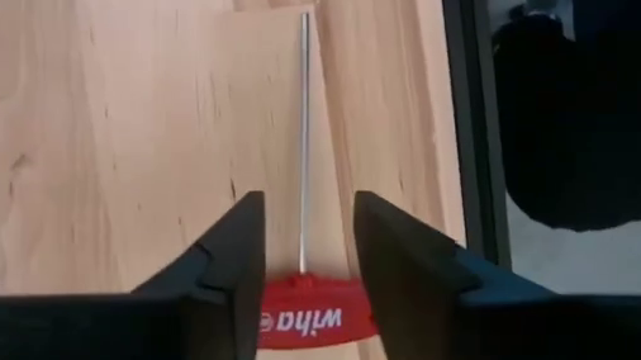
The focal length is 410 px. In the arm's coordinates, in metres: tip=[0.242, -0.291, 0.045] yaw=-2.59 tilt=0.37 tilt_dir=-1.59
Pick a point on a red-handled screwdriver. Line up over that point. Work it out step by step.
Red-handled screwdriver: at (303, 317)
Where the gripper would land: (276, 185)
Error right in the picture ≈ 0.008 m
Error up in the picture ≈ -0.047 m
Picture right, in the arm's axes = (cos(yaw), sin(yaw)) = (cos(-2.59), sin(-2.59)) = (-0.852, -0.524)
Picture up, in the arm's axes = (-sin(yaw), cos(yaw)) = (0.524, -0.852)
Move = error right · picture right + error up · picture up = 0.008 · (-0.852, -0.524) + (-0.047) · (0.524, -0.852) = (-0.031, 0.036) m
Target = tip + move = (0.242, -0.291) + (-0.031, 0.036) = (0.211, -0.255) m
Distance to move = √((-0.031)² + 0.036²) = 0.048 m
Lined up before the move (within 0.02 m)? 0.048 ≥ 0.02, so no
